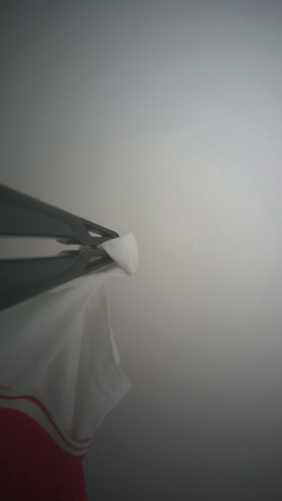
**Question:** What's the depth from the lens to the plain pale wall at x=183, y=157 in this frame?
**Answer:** 0.312m

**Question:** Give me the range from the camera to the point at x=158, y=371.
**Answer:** 0.363m

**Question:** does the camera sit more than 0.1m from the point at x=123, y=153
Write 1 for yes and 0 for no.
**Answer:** 1

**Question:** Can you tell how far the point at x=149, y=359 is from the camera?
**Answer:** 0.366m

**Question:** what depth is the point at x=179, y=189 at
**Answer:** 0.311m

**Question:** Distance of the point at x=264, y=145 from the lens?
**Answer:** 0.316m

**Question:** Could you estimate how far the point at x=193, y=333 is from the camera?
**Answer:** 0.352m

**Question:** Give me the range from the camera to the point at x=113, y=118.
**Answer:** 0.312m

